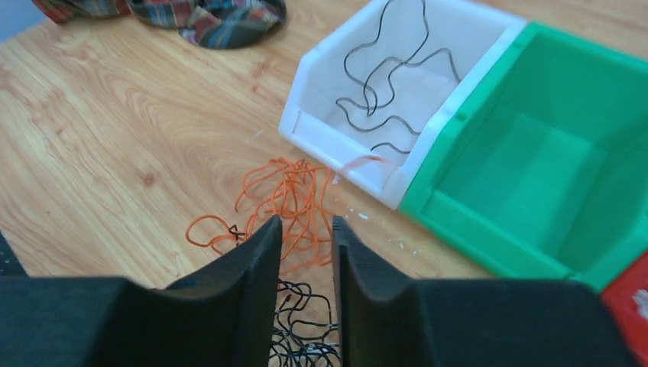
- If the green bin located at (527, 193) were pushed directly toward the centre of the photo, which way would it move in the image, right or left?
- Left.
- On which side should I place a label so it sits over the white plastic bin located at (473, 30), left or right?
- Right.
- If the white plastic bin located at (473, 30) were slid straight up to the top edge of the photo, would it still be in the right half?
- Yes.
